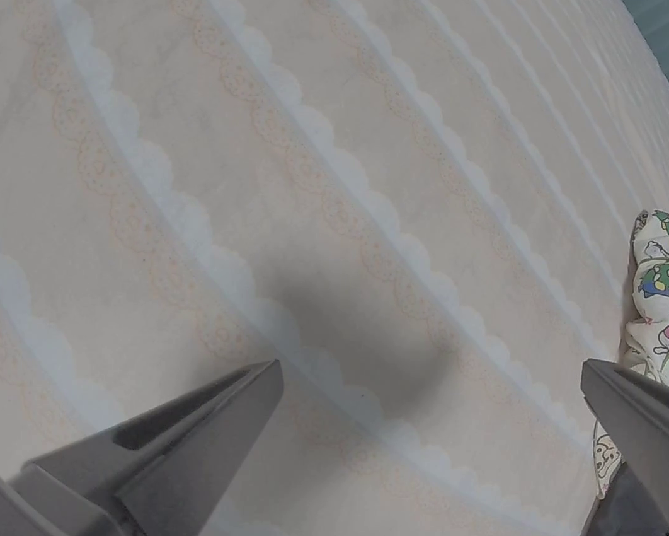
In the comparison between the point at 206,371 and the point at 516,340, the closer to the camera is the point at 206,371.
In the comparison between the point at 142,229 and the point at 382,425, the closer to the camera is the point at 142,229.
In the comparison between the point at 652,109 and the point at 308,268, the closer to the camera is the point at 308,268.
Taking depth into account, the point at 652,109 and the point at 142,229 are 817 mm apart.
The point at 455,439 has a depth from the camera of 171 mm.
